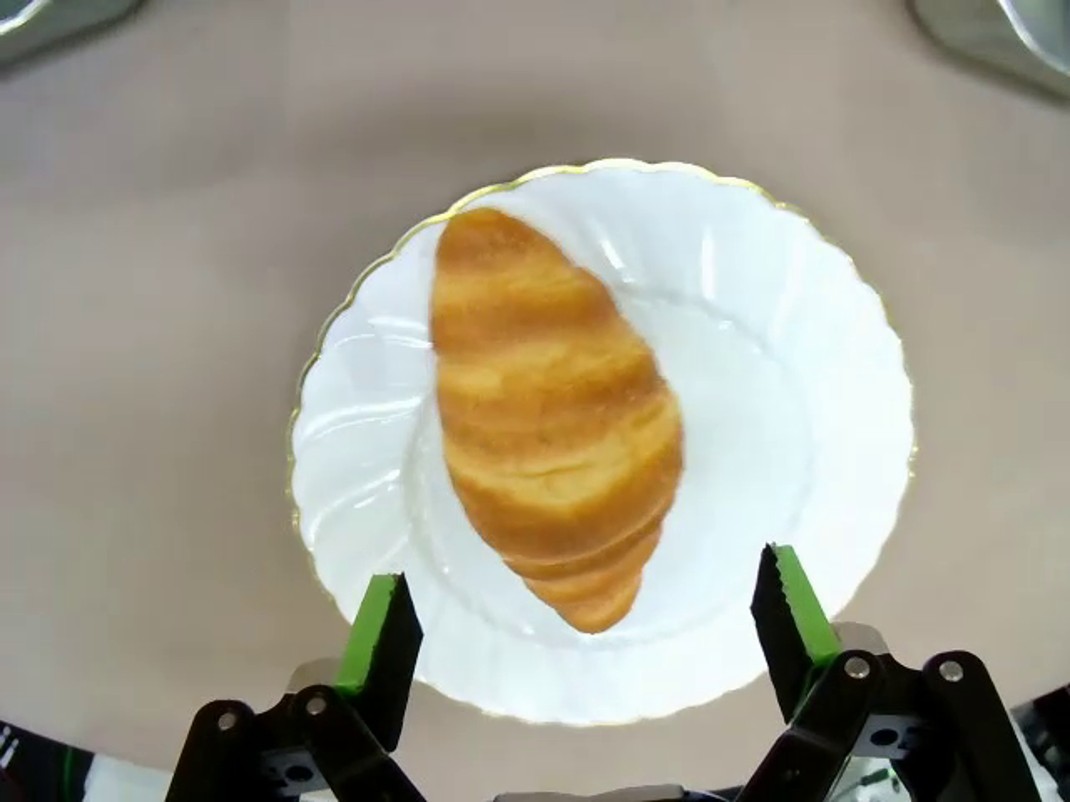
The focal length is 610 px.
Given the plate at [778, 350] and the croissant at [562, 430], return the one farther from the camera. The plate.
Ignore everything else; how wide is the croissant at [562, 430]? Approx. 6.5 cm.
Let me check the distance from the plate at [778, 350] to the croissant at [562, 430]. Approx. 8.5 cm.
